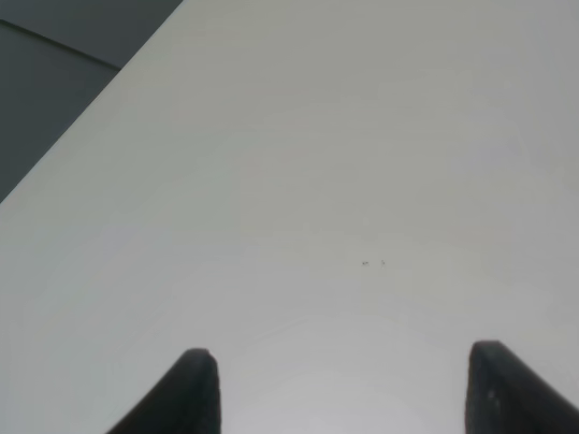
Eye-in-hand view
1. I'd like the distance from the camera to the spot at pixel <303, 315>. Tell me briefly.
The spot at pixel <303, 315> sits about 31.8 cm away.
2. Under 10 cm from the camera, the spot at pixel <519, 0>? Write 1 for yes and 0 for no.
0
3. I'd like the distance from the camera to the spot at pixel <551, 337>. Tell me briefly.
The camera is 27.1 cm from the spot at pixel <551, 337>.
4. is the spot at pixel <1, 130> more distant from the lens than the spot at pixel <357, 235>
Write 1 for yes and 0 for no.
1
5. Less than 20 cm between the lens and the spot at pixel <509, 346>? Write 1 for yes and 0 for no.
0
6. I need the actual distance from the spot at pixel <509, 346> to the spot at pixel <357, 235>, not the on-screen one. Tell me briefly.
Estimated: 8.3 cm.
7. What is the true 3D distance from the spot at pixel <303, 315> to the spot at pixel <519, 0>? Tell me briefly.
They're about 17.5 cm apart.
